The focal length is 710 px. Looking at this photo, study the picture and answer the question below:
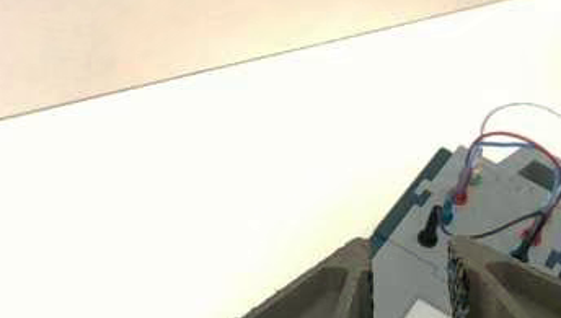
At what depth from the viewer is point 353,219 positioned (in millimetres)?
566

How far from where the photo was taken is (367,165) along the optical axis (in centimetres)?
60.8

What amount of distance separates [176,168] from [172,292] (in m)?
0.118

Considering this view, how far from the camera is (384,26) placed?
0.748 meters

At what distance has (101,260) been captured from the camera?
1.736 ft

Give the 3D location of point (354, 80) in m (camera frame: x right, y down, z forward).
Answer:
(0.074, -0.076, 0.684)

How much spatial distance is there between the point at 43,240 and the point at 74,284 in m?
0.047

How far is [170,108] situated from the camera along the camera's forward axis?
2.101ft

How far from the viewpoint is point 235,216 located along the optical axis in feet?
1.849

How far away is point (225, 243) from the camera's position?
21.46 inches

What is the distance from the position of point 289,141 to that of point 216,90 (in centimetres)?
9.0

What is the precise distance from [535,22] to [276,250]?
438mm

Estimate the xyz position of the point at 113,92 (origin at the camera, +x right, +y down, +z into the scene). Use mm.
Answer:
(-146, -60, 651)

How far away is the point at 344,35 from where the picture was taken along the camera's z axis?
0.731 metres

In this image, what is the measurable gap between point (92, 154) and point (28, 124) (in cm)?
6.4

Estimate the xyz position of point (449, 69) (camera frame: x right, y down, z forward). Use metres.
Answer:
(0.173, -0.092, 0.708)

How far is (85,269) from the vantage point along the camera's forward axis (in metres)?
0.523
